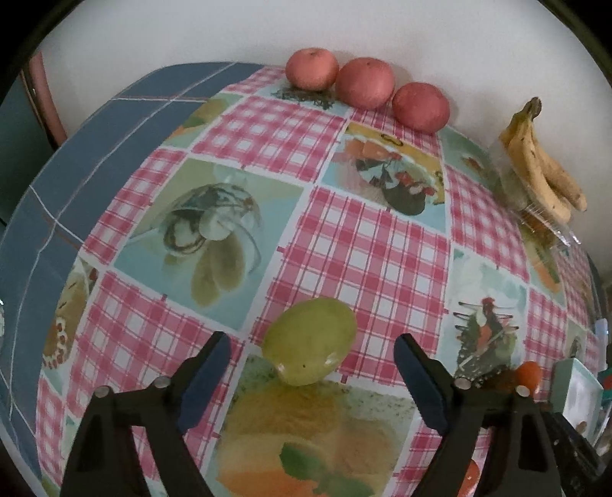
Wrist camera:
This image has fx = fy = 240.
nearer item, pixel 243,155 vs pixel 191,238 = pixel 191,238
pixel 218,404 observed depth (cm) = 11
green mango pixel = 311,340
